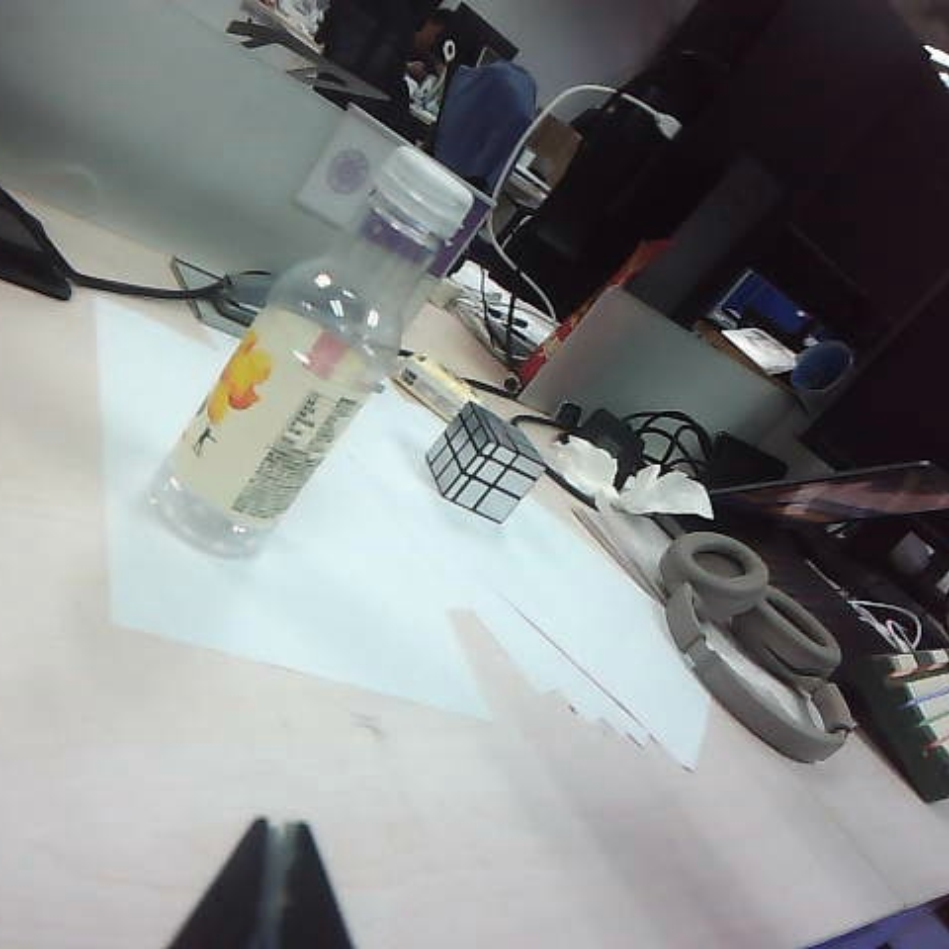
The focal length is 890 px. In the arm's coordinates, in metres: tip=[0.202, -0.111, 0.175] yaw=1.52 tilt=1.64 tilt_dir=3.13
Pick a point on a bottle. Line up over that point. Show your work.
Bottle: pixel (317, 350)
Where the gripper would land: below the picture
Offset right in the picture ≈ 0.007 m
Offset up in the picture ≈ 0.299 m
Picture right, in the arm's axes = (cos(yaw), sin(yaw)) = (cos(1.52), sin(1.52)) = (0.051, 0.999)
Picture up, in the arm's axes = (-sin(yaw), cos(yaw)) = (-0.999, 0.051)
Move = offset right × picture right + offset up × picture up = 0.007 × (0.051, 0.999) + 0.299 × (-0.999, 0.051) = (-0.298, 0.022) m
Goal = tip + move = (0.202, -0.111) + (-0.298, 0.022) = (-0.096, -0.089) m
Distance to move = √((-0.298)² + 0.022²) = 0.299 m
Lined up already (within 0.02 m)? 0.299 ≥ 0.02, so no
